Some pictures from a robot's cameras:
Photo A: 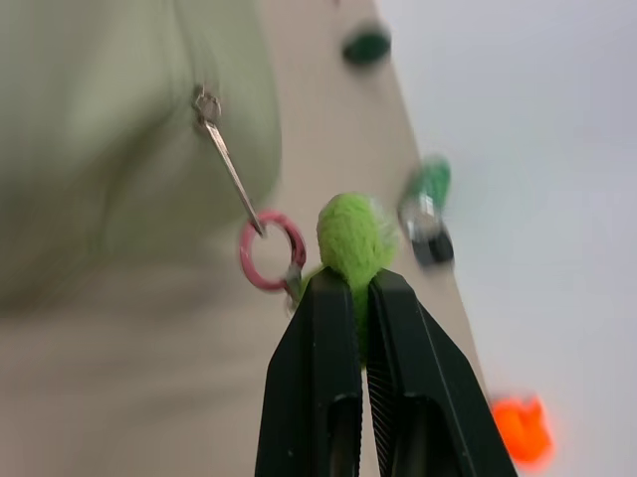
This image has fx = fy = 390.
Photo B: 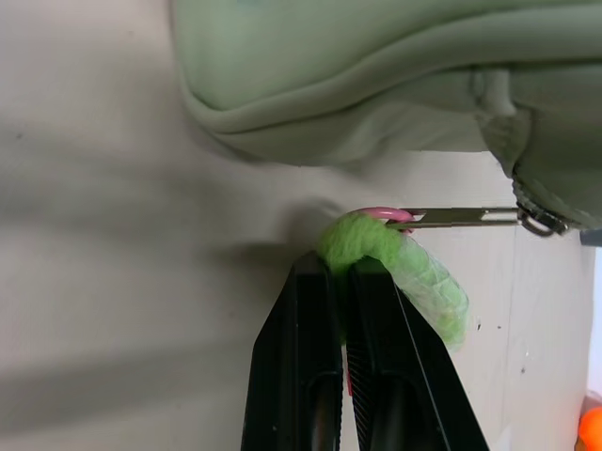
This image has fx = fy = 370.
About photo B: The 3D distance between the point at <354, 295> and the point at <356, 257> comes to 13 mm.
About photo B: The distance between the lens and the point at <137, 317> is 82 mm.
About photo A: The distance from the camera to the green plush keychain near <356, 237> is 87 mm.
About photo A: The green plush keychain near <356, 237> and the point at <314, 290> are 16 mm apart.
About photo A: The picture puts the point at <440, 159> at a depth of 627 mm.
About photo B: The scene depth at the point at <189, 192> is 89 mm.
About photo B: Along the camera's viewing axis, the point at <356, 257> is 88 mm out.
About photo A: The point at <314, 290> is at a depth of 80 mm.
